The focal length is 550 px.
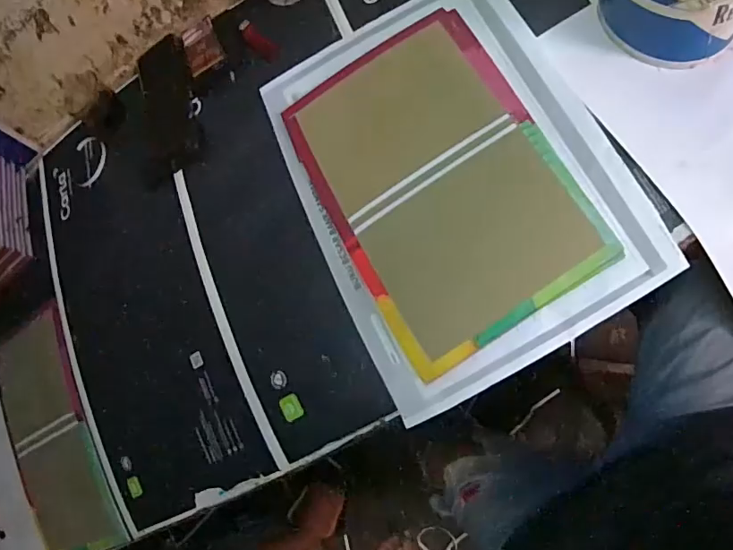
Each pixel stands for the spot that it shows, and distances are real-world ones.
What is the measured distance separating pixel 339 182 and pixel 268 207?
0.300 ft

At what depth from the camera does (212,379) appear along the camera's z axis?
0.65m

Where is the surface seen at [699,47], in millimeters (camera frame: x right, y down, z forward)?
(334, -236, 454)

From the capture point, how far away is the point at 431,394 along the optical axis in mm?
540

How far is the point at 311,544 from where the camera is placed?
133.4 centimetres

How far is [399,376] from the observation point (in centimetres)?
55.2

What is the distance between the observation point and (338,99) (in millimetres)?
643

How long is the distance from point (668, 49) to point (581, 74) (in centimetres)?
10.2

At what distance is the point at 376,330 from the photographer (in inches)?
22.48

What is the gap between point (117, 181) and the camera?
77.1cm

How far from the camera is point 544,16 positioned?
56.3cm

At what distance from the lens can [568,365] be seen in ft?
4.16

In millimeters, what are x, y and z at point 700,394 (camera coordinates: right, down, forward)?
(347, 140, 501)

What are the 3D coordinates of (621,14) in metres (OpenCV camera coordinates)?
(0.255, -0.273, 0.480)
